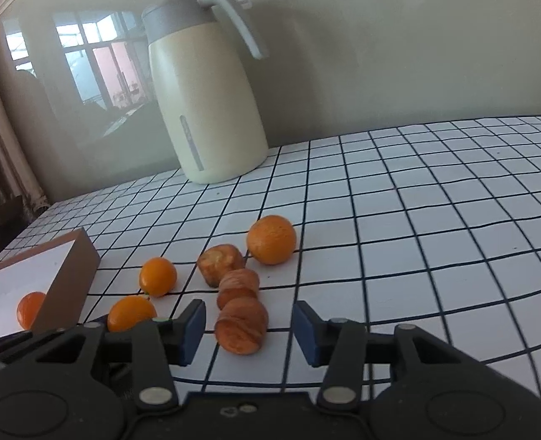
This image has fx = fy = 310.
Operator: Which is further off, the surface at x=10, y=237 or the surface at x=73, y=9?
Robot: the surface at x=10, y=237
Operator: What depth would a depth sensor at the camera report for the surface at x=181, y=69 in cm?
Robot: 34.8cm
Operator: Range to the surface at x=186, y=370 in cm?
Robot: 17.1cm
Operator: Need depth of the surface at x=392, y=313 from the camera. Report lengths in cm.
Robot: 17.2cm
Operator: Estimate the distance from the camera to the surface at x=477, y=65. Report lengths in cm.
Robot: 38.4cm
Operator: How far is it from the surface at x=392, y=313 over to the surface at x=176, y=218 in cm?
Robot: 27.2cm
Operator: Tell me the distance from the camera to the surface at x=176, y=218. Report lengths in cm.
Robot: 36.2cm
